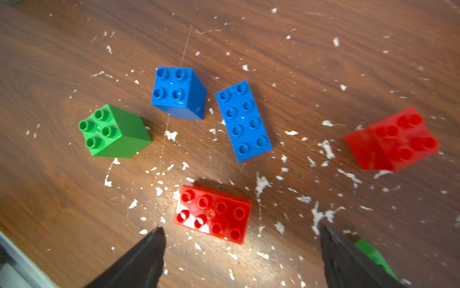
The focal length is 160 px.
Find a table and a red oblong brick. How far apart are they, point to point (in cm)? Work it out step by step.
Table: pixel (74, 49), depth ≈ 20.3 cm
Red oblong brick: pixel (212, 214), depth ≈ 14.0 cm
Offset across the image ≈ 24.9 cm
Depth offset = 20.3 − 14.0 = 6.3 cm
Total distance = √(offset across the image² + depth offset²) = √(24.9² + 6.3²) = 25.7 cm
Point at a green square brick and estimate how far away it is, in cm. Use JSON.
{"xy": [113, 131], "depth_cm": 13.6}
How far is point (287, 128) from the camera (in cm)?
15.8
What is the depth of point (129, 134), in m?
0.146
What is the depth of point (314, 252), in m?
0.143
